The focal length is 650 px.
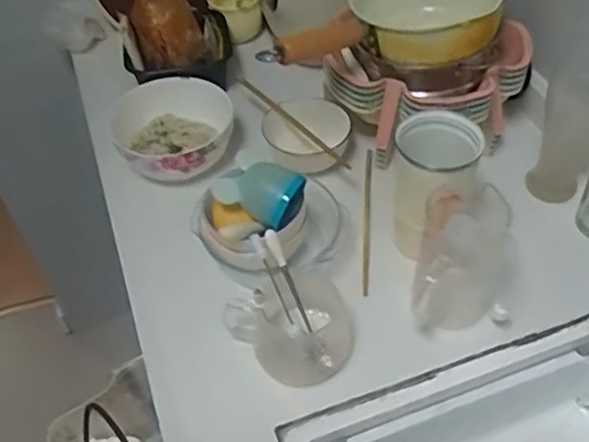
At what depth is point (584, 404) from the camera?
2.414 feet

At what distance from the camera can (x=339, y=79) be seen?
787mm

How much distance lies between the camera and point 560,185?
0.787m

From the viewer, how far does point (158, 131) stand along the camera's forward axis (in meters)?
0.851

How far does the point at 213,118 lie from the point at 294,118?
0.109 meters

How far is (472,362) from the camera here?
66.7 cm

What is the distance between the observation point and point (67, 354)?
5.420 feet

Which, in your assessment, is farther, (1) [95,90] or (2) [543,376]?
(1) [95,90]

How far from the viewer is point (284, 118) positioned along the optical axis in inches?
34.08

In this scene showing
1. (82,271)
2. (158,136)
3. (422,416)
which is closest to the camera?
(422,416)

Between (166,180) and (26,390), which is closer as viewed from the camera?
(166,180)

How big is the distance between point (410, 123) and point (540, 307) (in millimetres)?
326

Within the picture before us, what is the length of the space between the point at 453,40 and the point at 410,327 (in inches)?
13.04

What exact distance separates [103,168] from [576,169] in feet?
1.875

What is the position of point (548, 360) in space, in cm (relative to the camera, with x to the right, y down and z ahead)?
(26.7, 14.6, 67.9)

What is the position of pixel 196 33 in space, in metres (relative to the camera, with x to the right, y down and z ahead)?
(-0.139, -0.266, 0.928)

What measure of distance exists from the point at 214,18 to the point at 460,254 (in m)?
0.541

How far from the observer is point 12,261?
165.2cm

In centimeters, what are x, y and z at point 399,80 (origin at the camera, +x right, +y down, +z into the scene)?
(12.6, -16.8, 77.7)

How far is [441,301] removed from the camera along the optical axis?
0.696 meters

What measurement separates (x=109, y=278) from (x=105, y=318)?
10.4cm

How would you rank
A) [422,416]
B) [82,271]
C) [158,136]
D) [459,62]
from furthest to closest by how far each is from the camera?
[82,271] → [158,136] → [459,62] → [422,416]

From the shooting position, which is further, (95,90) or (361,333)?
(95,90)
